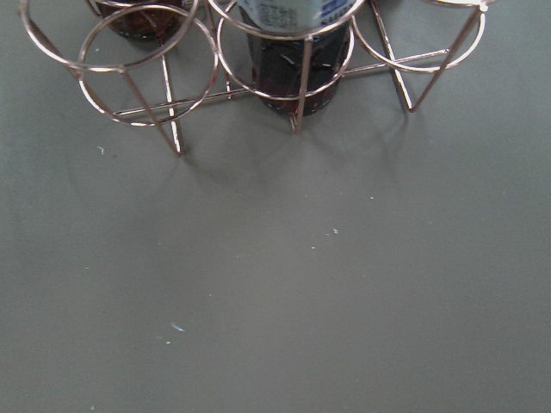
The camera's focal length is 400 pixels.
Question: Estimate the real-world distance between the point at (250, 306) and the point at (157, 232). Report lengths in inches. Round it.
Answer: 3 inches.

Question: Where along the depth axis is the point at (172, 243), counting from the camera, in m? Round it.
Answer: 0.28 metres.

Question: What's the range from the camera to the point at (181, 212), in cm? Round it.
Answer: 29 centimetres.

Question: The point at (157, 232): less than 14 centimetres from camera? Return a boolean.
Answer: False

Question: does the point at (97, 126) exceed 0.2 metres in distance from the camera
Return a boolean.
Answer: True

